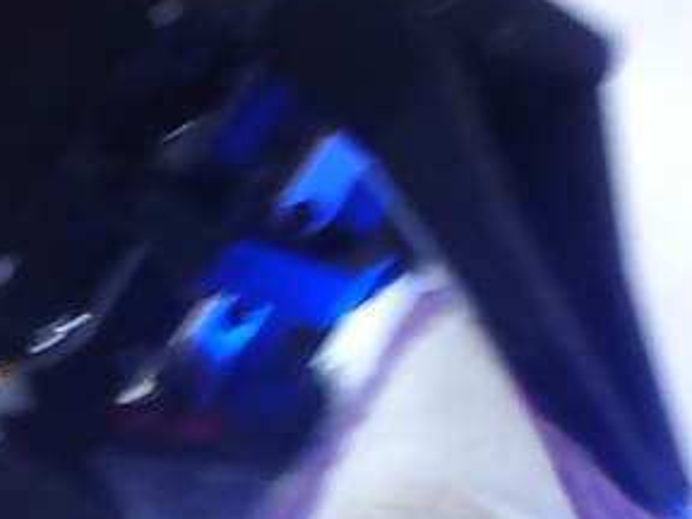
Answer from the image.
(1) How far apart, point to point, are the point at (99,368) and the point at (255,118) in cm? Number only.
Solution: 4.9
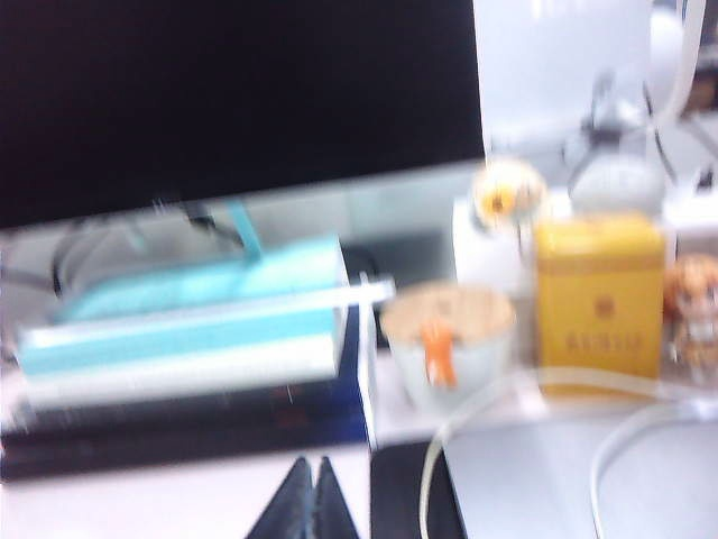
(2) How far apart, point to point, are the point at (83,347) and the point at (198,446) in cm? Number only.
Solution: 11.9
